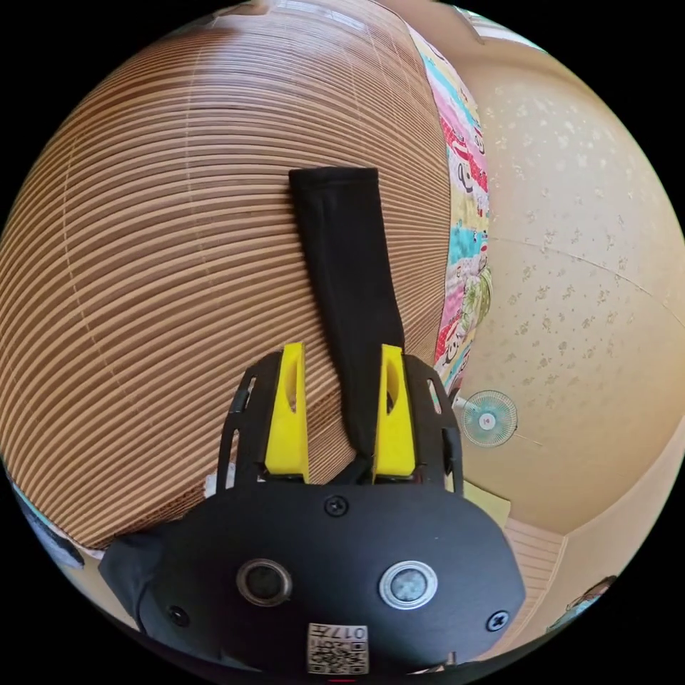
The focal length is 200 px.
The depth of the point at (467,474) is 1.7 m.
